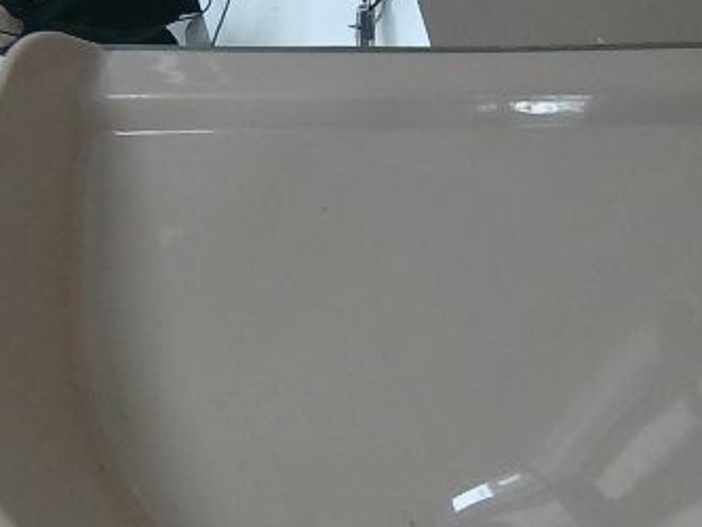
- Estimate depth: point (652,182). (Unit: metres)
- It's roughly 0.222 metres from the lens.
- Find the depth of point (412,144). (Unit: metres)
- Close to 0.232 metres.
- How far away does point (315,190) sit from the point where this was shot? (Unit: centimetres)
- Estimated at 23.0 centimetres.
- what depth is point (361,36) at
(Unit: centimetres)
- Roughly 102.3 centimetres.
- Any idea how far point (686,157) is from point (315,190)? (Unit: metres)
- It comes to 0.088 metres.
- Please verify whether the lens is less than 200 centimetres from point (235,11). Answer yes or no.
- yes
